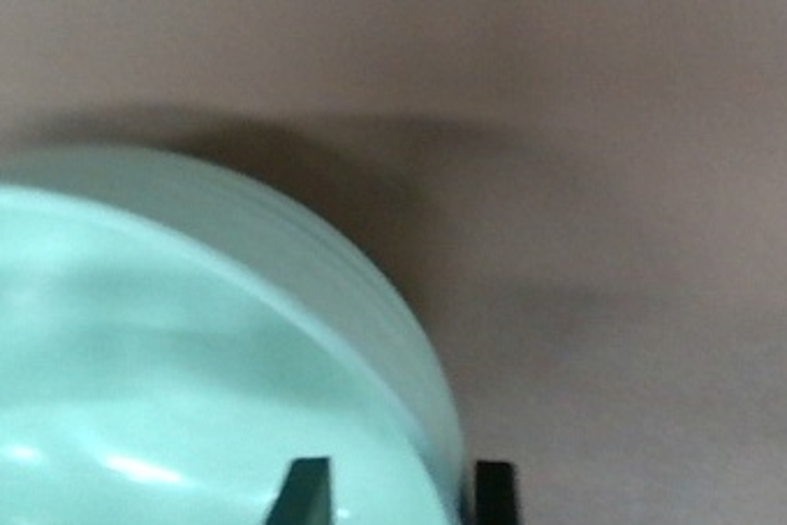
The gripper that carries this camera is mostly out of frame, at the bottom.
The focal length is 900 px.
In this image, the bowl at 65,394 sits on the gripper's left.
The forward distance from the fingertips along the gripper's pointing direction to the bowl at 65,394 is 0.042 m.
